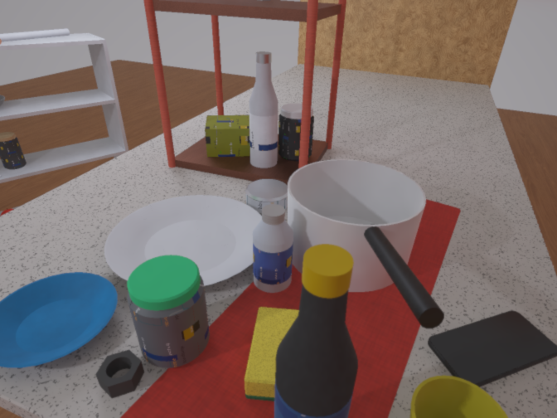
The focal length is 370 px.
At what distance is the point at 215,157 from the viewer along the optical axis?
2.801ft

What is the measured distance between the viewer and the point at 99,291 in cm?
49.6

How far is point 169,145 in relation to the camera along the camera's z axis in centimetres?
81.7

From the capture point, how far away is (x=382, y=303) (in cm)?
50.2

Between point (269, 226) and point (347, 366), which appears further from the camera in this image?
point (269, 226)

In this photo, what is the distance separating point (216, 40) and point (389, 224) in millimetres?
695

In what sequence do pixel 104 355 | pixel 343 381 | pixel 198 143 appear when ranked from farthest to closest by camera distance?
pixel 198 143, pixel 104 355, pixel 343 381

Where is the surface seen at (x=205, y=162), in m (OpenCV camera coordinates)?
(-0.161, -0.105, 0.834)

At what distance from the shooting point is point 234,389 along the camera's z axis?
1.297 feet

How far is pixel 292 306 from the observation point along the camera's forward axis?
0.496m

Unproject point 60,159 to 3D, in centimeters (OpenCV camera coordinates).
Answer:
(-92.7, -21.1, 161.8)

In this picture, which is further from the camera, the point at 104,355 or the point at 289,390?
the point at 104,355

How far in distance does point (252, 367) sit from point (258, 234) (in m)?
0.164

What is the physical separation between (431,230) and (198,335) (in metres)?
0.445

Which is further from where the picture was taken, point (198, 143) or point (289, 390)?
point (198, 143)

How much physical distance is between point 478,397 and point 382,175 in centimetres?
36.9

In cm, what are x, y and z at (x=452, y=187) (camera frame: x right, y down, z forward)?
(38.1, -4.6, 79.3)

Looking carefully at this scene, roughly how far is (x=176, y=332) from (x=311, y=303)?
0.215 meters

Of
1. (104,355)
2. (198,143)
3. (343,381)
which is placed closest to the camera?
(343,381)

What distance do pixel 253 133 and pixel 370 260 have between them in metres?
0.411

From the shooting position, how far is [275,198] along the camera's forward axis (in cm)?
67.1

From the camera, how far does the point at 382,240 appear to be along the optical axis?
0.419 m

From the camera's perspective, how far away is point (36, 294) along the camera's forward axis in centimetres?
49.1
